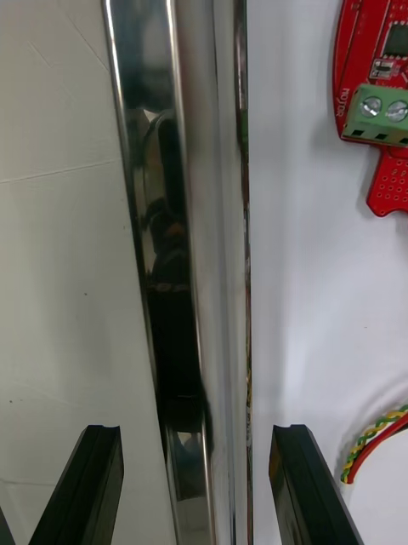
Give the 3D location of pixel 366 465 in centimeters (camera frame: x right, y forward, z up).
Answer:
(6.0, 11.8, -6.8)

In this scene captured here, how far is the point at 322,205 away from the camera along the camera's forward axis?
88 mm

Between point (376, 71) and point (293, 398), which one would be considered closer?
point (376, 71)

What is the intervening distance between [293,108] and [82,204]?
0.203 feet

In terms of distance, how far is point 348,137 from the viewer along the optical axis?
0.076 meters

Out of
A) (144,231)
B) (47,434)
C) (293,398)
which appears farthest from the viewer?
(47,434)

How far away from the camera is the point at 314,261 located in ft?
0.307

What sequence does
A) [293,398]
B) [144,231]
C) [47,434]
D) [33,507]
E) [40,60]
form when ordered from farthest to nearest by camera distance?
[33,507], [47,434], [293,398], [40,60], [144,231]

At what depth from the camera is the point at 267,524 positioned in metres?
0.135

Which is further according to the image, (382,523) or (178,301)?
(382,523)

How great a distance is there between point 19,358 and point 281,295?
0.095 meters

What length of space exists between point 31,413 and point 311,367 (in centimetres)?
10.6

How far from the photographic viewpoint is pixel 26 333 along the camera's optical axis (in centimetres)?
11.6

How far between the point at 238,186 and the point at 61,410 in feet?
0.349

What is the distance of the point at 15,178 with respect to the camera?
0.096 metres

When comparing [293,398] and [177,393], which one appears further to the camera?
[293,398]

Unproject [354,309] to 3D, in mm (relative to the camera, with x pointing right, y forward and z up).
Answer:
(46, 97, -11)

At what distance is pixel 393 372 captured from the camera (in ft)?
0.339

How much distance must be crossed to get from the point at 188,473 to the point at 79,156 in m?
0.088

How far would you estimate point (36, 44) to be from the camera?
0.270ft

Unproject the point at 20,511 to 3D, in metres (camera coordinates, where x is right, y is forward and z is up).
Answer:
(-0.082, 0.155, -0.112)

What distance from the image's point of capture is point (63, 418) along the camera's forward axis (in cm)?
12.9

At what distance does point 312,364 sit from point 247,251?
0.044 m
